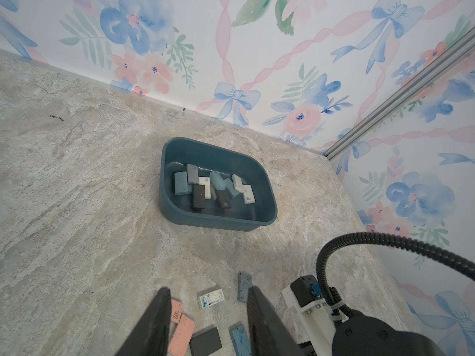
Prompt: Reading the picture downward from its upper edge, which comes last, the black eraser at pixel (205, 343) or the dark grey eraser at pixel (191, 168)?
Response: the black eraser

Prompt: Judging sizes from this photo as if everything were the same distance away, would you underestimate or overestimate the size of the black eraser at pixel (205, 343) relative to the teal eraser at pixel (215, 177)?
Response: overestimate

